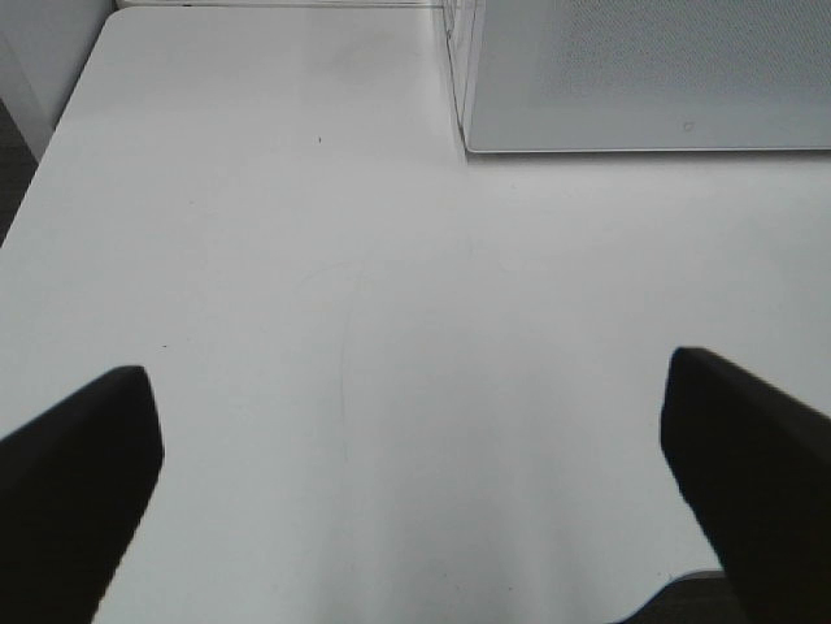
The left/right displacement of the microwave @ (552, 74) relative to the tool tip is 108 mm to the right.
Counting only the direction the gripper points, the microwave @ (552, 74) is ahead of the jaw tips by 395 mm.
